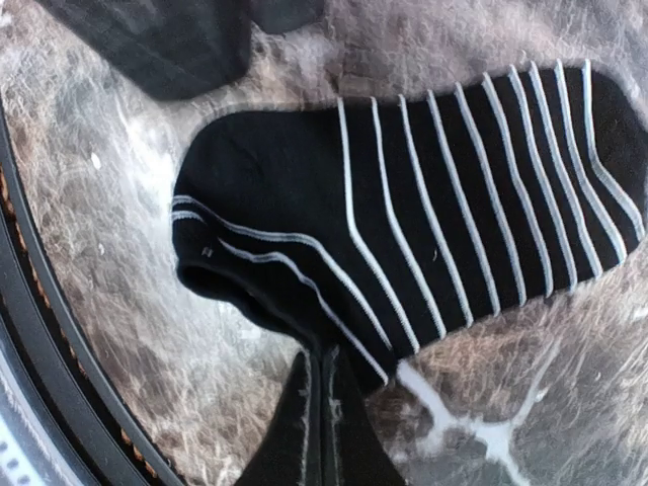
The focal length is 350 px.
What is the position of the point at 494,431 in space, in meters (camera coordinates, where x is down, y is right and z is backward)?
(0.072, 0.068, -0.106)

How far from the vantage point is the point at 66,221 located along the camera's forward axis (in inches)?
4.98

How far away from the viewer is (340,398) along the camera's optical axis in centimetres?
7.8

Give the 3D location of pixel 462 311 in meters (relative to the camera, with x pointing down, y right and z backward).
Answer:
(0.025, 0.054, -0.117)

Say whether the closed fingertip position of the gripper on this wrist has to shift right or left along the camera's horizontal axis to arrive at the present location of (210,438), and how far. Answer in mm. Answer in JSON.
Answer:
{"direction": "left", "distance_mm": 40}

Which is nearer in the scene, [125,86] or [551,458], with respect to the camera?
[551,458]

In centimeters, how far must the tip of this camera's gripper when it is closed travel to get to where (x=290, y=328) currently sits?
3.1

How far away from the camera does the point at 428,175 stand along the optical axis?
0.122 metres

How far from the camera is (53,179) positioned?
0.427ft

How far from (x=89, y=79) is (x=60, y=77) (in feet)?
0.088

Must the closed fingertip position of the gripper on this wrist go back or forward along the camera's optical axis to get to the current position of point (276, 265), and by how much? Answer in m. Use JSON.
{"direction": "forward", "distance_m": 0.026}

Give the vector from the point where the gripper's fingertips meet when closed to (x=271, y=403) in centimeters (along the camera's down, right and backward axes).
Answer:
(0.5, -1.6, -1.8)

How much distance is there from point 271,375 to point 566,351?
0.375ft

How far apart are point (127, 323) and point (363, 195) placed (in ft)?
0.336

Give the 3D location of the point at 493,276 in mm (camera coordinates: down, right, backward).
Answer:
(13, 67, -118)

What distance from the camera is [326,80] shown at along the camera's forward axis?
124 mm

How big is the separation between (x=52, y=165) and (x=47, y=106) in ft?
0.131

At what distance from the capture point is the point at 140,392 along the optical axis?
4.53 inches

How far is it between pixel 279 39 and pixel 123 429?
0.574 feet

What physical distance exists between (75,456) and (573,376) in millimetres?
220

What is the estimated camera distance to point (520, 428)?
0.105 metres

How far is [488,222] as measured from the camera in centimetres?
12.0

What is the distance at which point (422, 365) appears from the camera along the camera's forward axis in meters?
0.112
